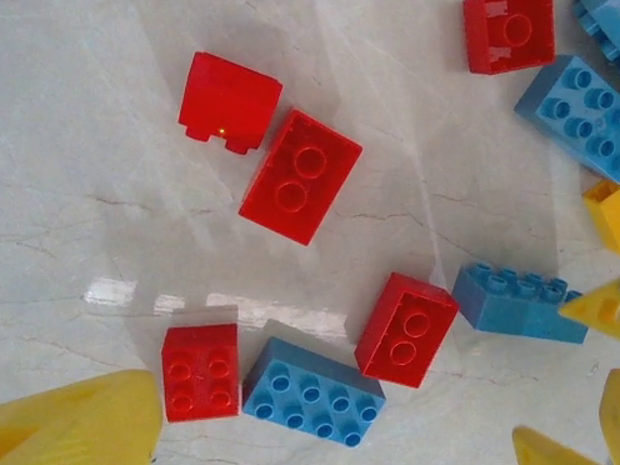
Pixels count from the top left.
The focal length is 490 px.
Question: In reach or out of reach: with a 60 mm straight-line reach from the fingertips, is the blue brick seen at 299,389 within reach? Yes or no?
Answer: No.

Question: In this image, would the blue brick seen at 299,389 be right or left of the red lego seen at 506,23?
Answer: Left.

Question: Does the glossy red brick seen at 306,166 lie more than 18 mm from the gripper's line of approach? Yes or no?
Answer: Yes.

